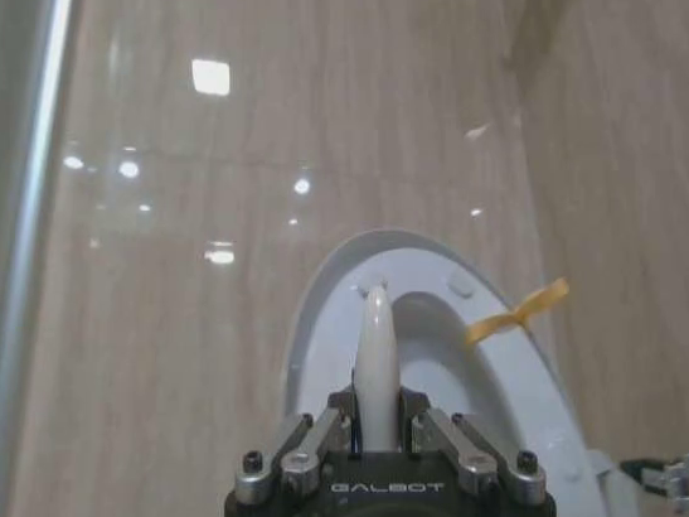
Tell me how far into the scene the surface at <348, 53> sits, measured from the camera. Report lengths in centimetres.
108.9 centimetres
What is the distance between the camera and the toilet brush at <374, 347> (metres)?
0.187 metres
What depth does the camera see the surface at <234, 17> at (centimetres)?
105.3 centimetres
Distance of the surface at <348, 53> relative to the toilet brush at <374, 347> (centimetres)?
100.1 centimetres
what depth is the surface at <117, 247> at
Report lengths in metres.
0.801 metres
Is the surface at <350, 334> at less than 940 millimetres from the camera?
Yes
